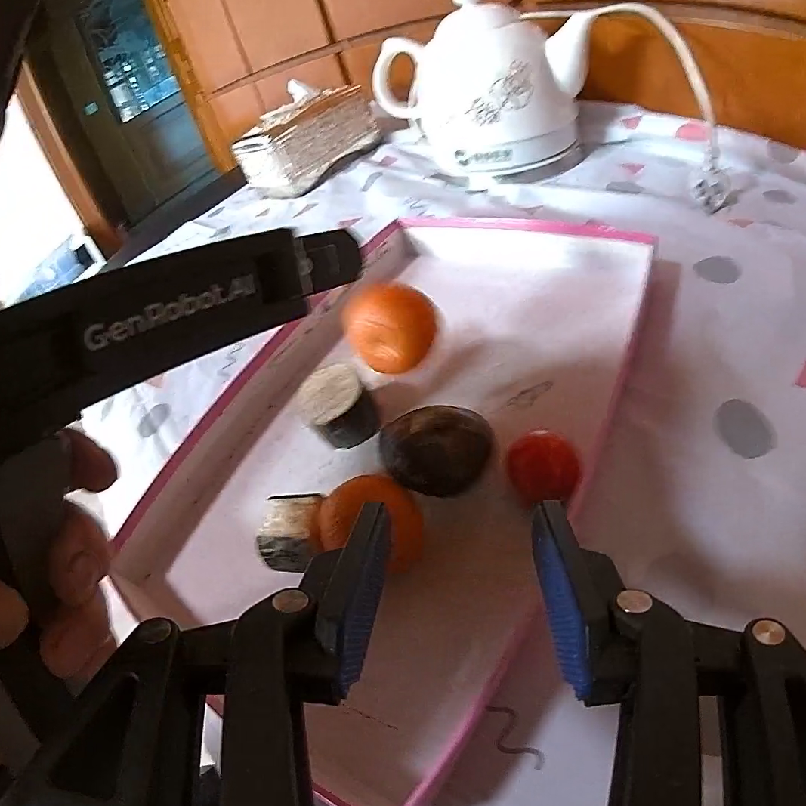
Prompt: From this photo, how wide is the dark wrinkled fruit at (439, 449)?
[a] 1 cm
[b] 2 cm
[c] 3 cm
[d] 4 cm
Response: [d]

